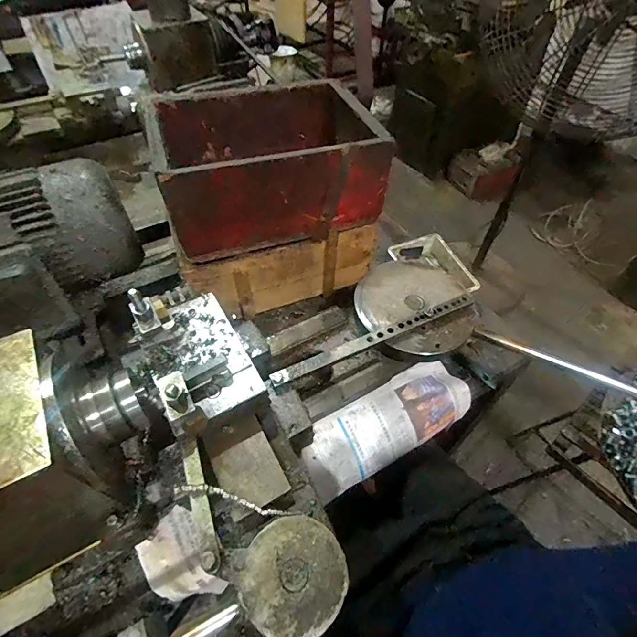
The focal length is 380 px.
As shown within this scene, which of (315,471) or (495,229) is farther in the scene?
(495,229)

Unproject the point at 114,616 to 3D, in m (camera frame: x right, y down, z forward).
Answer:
(-0.276, 0.403, 0.516)

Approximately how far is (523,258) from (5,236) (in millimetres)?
2130

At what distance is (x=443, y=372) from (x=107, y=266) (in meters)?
0.59

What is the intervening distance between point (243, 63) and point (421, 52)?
123.3 cm

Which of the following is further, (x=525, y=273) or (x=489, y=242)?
(x=525, y=273)

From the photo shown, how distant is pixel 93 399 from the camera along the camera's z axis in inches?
14.99

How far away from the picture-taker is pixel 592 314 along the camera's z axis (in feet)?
5.86

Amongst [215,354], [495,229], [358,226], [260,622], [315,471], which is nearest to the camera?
[260,622]

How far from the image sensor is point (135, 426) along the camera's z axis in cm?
39.8

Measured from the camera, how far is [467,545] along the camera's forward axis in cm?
50.8

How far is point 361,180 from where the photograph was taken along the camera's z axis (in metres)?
0.63

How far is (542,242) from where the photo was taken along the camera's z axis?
2.02m

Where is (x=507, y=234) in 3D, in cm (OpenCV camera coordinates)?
(99.9, -44.3, 201.8)

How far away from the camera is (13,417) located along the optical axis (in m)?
0.33

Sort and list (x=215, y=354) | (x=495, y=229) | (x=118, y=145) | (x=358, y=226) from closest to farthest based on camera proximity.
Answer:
(x=215, y=354) < (x=358, y=226) < (x=118, y=145) < (x=495, y=229)

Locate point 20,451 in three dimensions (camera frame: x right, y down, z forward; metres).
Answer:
(-0.242, 0.108, 0.310)

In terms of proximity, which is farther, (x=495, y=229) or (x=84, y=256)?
(x=495, y=229)

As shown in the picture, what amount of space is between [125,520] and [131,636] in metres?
0.23

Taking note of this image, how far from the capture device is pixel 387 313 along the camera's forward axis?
592mm

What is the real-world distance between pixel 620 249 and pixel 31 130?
2460mm

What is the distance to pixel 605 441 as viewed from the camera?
65.3cm

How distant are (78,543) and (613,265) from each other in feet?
7.62
